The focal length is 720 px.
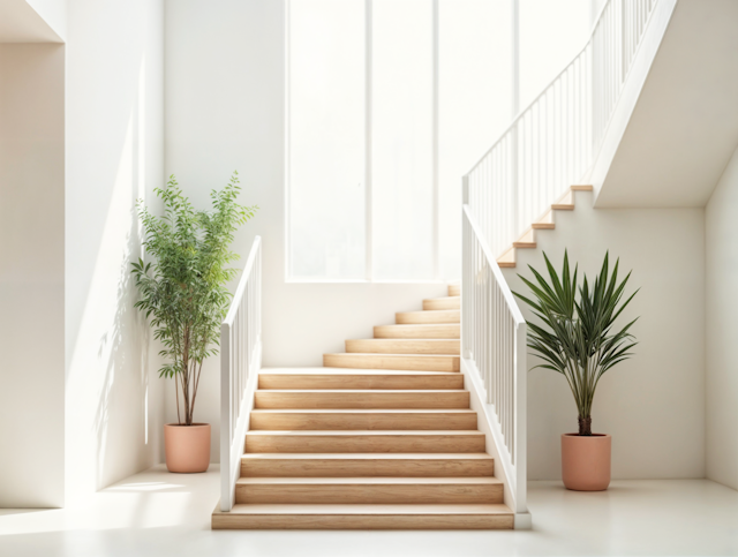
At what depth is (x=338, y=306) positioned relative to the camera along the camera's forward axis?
254 inches

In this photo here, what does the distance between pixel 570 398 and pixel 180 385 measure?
327cm

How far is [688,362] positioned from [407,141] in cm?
315

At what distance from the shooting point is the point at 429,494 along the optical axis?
425cm

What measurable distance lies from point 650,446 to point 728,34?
3.07 m

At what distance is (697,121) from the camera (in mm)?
4902

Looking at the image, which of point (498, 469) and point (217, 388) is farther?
point (217, 388)

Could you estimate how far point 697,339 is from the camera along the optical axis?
5.65 m

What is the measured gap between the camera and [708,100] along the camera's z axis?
15.5ft

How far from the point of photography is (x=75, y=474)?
4.65 metres

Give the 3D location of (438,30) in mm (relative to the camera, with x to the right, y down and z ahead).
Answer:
(667, -2372, 6855)

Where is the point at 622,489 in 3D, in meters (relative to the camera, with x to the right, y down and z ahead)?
(1.81, 1.51, 5.14)

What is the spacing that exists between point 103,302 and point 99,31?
1878 mm

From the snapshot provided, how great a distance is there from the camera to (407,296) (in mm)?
6570

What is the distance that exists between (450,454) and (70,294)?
2.64 meters

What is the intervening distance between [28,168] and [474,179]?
3.42m

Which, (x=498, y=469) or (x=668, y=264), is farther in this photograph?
(x=668, y=264)

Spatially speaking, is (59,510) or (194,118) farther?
(194,118)

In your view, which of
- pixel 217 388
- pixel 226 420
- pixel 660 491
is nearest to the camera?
pixel 226 420

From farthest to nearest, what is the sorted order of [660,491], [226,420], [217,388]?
[217,388] → [660,491] → [226,420]

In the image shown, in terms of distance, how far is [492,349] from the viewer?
4.58m

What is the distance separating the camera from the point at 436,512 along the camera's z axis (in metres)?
4.04

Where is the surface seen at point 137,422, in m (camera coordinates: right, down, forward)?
(-1.82, 1.13, 5.63)
